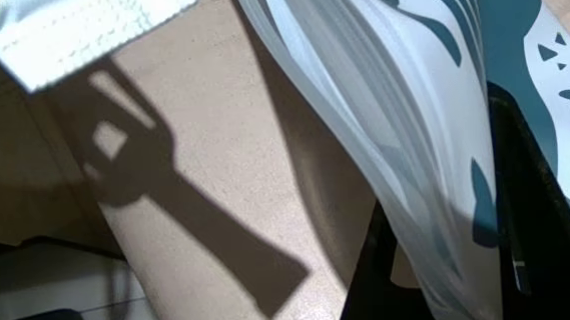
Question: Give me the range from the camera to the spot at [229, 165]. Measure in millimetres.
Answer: 229

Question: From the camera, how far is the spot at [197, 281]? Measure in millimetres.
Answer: 222

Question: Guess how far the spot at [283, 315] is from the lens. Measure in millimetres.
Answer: 211

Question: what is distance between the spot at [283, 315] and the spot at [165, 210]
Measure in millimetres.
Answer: 54

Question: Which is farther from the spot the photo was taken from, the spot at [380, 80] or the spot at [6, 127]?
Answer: spot at [6, 127]

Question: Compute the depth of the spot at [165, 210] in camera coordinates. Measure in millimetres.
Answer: 230

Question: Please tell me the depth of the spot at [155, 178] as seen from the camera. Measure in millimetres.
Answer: 233

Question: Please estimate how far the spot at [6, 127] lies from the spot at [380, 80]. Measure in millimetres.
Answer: 1148

